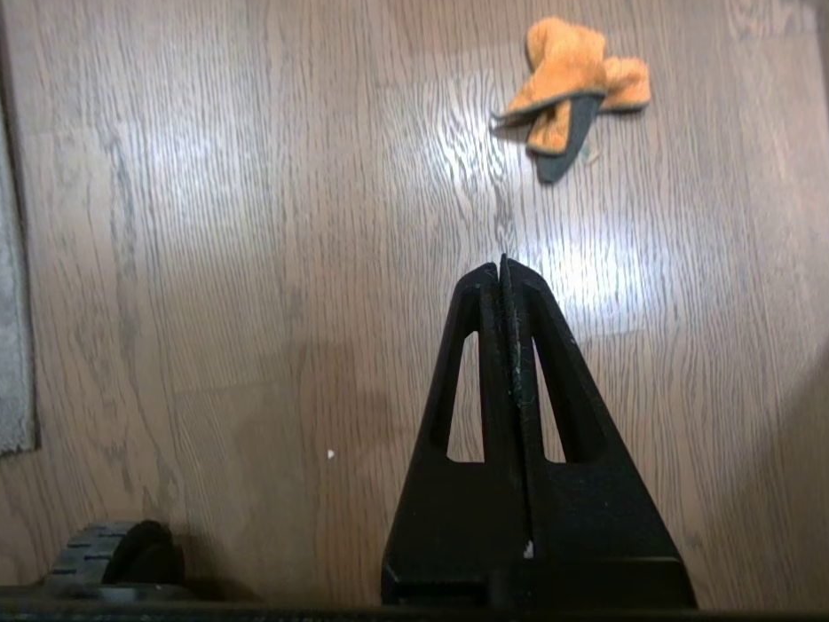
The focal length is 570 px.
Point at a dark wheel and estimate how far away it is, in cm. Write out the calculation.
Position in the image: (122, 552)
Edge pixels: (59, 553), (179, 552)
Apparent size = √((179 − 59)² + (553 − 552)²) = 120 px
True size ≈ 10.9 cm
Distance from the camera = focal length × true size / apparent size = 570 × 10.9 / 120 = 51.8 cm
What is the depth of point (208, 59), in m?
0.60
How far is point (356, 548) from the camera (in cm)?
58.5
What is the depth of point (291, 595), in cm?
58.0
